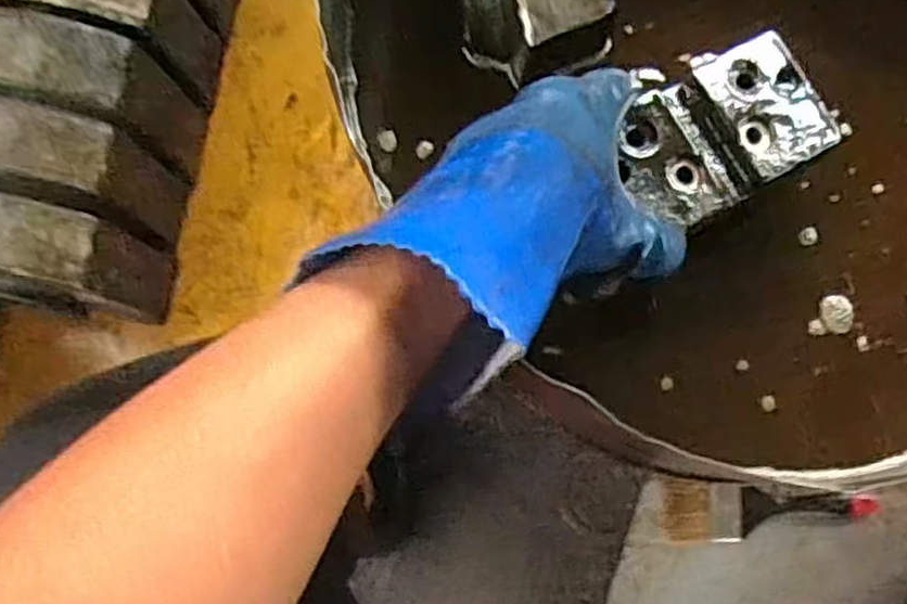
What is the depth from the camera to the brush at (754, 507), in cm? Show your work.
Edges: (660, 494), (876, 512)
Physical size across the view: about 21.1 cm
Size in the image = sqrt((876 - 660)^2 + (512 - 494)^2) = 217 px
Focal length: about 810 px
Distance = focal length * physical size / size in the image = 810 * 21.1 / 217 = 78.8 cm
